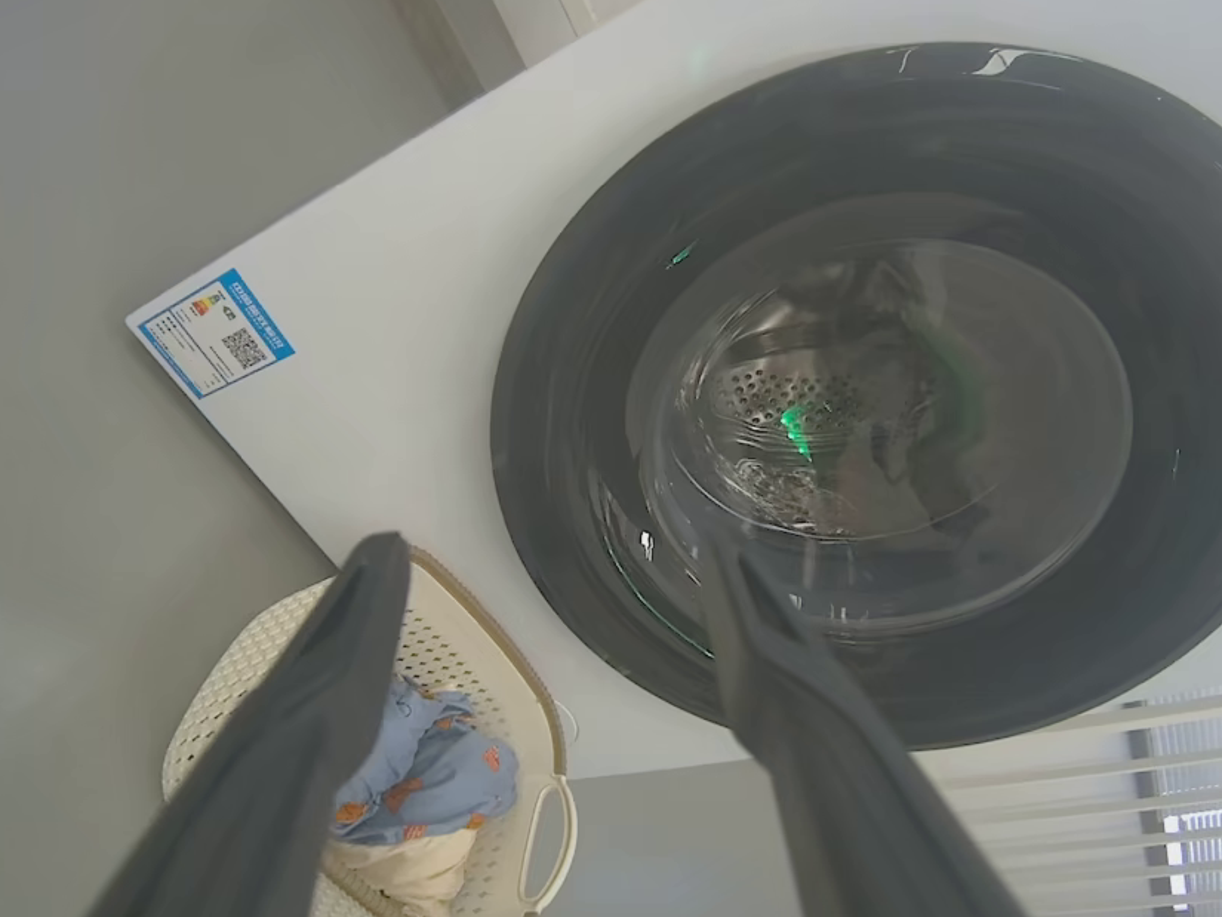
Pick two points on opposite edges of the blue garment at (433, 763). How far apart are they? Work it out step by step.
Real size: about 11.1 cm
Edges: (415, 836), (451, 692)
Apparent size = sqrt((451 - 415)^2 + (836 - 692)^2) = 148 px
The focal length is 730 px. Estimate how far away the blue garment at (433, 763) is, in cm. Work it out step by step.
Depth = focal length * real size / apparent size = 730 * 11.1 / 148 = 54.8 cm
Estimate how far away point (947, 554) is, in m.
0.52
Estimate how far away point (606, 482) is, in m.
0.47
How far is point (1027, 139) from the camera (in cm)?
32.1
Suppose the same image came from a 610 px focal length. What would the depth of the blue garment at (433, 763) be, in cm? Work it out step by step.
Depth = focal length * real size / apparent size = 610 * 11.1 / 148 = 45.8 cm
